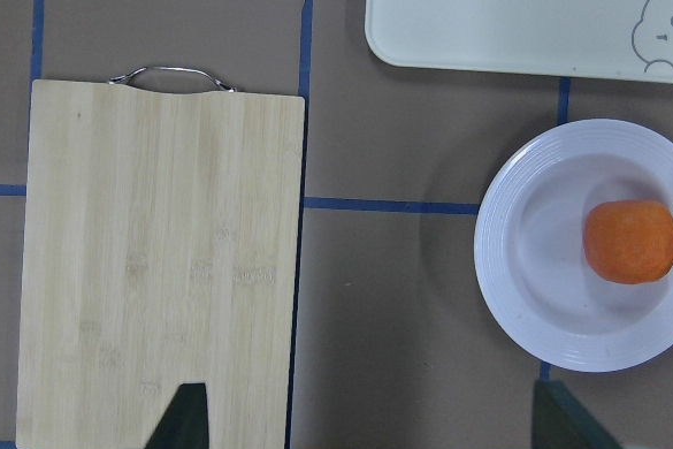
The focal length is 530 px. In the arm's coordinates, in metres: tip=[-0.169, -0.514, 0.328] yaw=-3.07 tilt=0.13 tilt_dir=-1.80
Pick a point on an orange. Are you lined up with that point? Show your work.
Orange: pixel (632, 236)
Where the gripper would land: (327, 271)
Gap right in the picture ~ 0.244 m
Gap up in the picture ~ 0.031 m
Picture right, in the arm's axes = (cos(yaw), sin(yaw)) = (cos(-3.07), sin(-3.07)) = (-0.997, -0.072)
Picture up, in the arm's axes = (-sin(yaw), cos(yaw)) = (0.072, -0.997)
Move = gap right * picture right + gap up * picture up = 0.244 * (-0.997, -0.072) + 0.031 * (0.072, -0.997) = (-0.241, -0.048) m
New position = tip + move = (-0.169, -0.514) + (-0.241, -0.048) = (-0.410, -0.562) m
Distance to move = sqrt((-0.241)**2 + (-0.048)**2) = 0.246 m
Lined up (within 0.02 m)? 0.246 >= 0.02, so no
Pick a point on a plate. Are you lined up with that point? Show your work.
Plate: pixel (582, 322)
Where the gripper would land: (327, 271)
Gap right in the picture ~ 0.230 m
Gap up in the picture ~ -0.050 m
Picture right, in the arm's axes = (cos(yaw), sin(yaw)) = (cos(-3.07), sin(-3.07)) = (-0.997, -0.072)
Picture up, in the arm's axes = (-sin(yaw), cos(yaw)) = (0.072, -0.997)
Move = gap right * picture right + gap up * picture up = 0.230 * (-0.997, -0.072) + (-0.050) * (0.072, -0.997) = (-0.233, 0.033) m
New position = tip + move = (-0.169, -0.514) + (-0.233, 0.033) = (-0.402, -0.481) m
Distance to move = sqrt((-0.233)**2 + 0.033**2) = 0.235 m
Lined up (within 0.02 m)? 0.235 >= 0.02, so no
